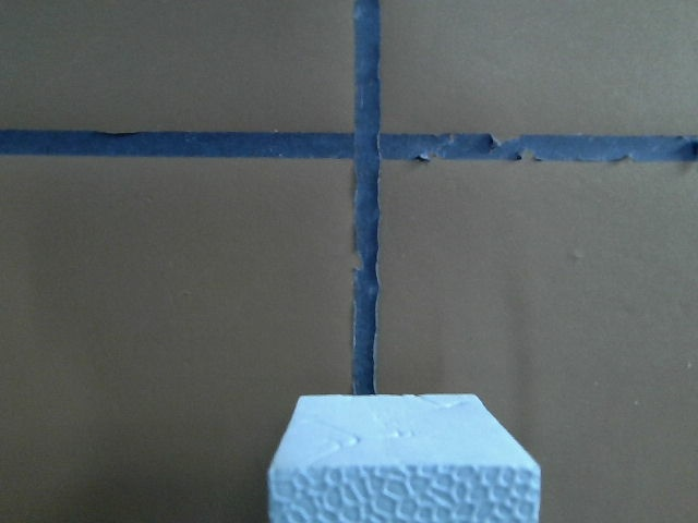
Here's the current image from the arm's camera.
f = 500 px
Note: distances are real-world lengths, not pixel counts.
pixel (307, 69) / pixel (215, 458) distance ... 15cm
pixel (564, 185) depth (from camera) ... 19cm
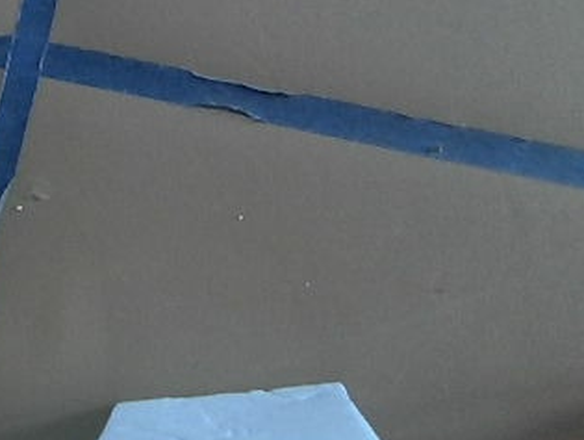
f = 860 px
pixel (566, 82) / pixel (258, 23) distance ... 8cm
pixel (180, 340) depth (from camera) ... 23cm
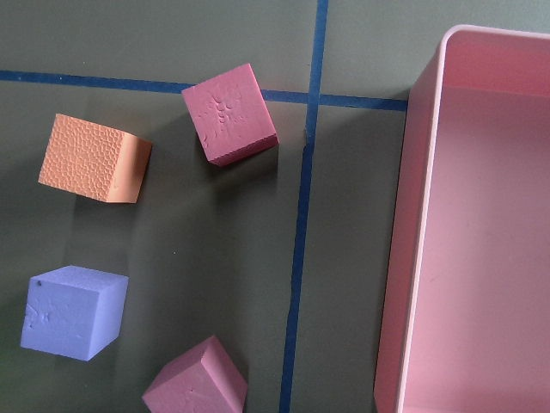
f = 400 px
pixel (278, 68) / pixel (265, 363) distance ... 28cm
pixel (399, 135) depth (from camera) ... 37cm
